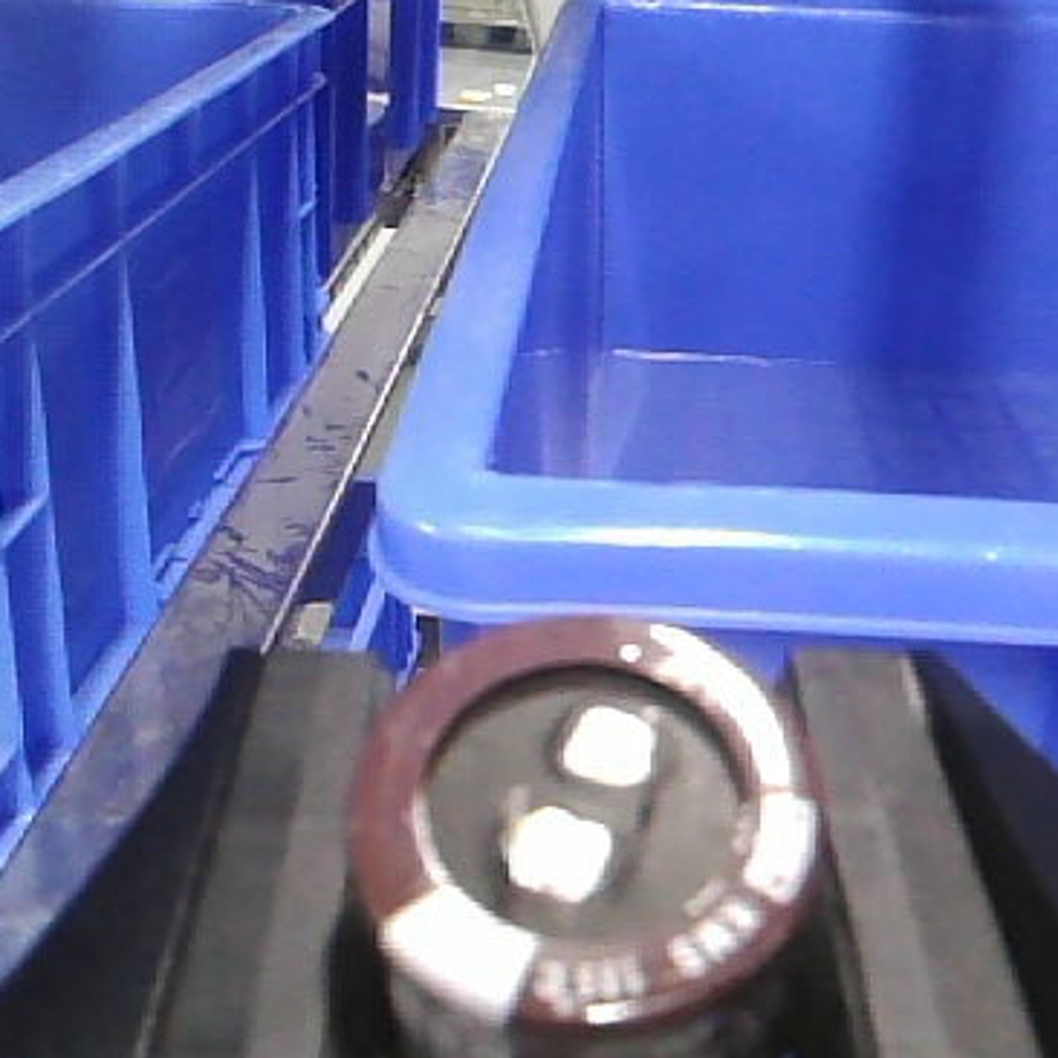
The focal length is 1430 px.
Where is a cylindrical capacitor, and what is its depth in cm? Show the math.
Location: (585, 831)
Edge pixels: (354, 862), (813, 862)
Size in the image = 813 - 354 = 459 px
True size ≈ 2.7 cm
Depth = focal length × true size / size in the image = 1430 × 2.7 / 459 = 8.4 cm
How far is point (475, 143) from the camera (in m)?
0.993
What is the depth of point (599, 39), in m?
0.581
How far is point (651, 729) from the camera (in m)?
0.096
